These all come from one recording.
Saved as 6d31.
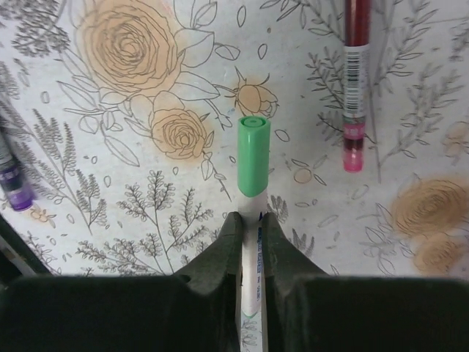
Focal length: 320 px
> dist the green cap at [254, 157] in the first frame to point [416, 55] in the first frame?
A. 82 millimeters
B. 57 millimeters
A. 82 millimeters
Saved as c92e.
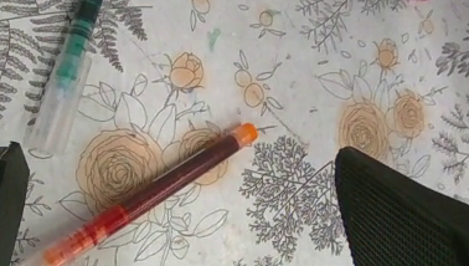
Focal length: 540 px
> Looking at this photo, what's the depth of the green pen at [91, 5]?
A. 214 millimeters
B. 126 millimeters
A. 214 millimeters
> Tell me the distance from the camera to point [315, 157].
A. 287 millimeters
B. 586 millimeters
A. 287 millimeters
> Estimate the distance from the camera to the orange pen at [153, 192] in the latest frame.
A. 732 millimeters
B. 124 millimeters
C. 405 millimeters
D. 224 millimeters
D. 224 millimeters
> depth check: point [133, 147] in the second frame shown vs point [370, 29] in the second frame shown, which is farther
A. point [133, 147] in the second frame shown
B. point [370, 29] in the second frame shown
B. point [370, 29] in the second frame shown
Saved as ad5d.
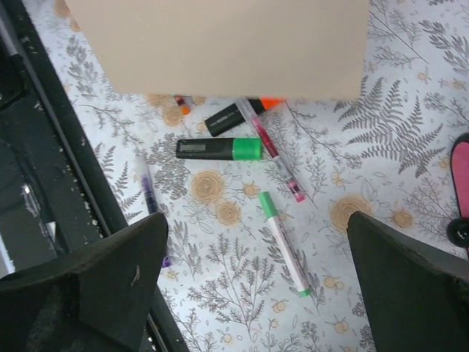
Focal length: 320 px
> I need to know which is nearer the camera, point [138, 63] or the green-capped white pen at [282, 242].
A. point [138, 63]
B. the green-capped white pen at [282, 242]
A. point [138, 63]
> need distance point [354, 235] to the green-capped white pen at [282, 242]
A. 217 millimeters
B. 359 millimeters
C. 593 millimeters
A. 217 millimeters
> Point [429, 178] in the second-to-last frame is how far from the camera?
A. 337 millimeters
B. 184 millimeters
A. 337 millimeters
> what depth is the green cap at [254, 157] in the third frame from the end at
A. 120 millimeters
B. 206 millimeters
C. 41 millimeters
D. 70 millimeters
A. 120 millimeters
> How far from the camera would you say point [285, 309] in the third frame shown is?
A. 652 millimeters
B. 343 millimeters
B. 343 millimeters
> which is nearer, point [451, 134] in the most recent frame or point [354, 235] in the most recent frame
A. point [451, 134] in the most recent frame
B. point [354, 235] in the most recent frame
B. point [354, 235] in the most recent frame
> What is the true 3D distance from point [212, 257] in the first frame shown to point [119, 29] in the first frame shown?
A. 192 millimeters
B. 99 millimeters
B. 99 millimeters
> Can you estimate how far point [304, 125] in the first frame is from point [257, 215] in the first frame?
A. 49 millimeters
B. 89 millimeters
A. 49 millimeters
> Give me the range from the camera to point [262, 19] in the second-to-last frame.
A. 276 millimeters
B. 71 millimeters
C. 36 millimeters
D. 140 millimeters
A. 276 millimeters
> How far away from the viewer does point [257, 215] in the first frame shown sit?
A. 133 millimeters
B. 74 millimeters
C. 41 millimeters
A. 133 millimeters
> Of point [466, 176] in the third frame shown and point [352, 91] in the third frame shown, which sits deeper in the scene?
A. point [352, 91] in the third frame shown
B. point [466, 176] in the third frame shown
B. point [466, 176] in the third frame shown
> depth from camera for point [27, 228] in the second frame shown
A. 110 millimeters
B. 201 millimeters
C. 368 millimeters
B. 201 millimeters
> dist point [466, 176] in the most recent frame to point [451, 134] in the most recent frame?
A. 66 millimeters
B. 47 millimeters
A. 66 millimeters
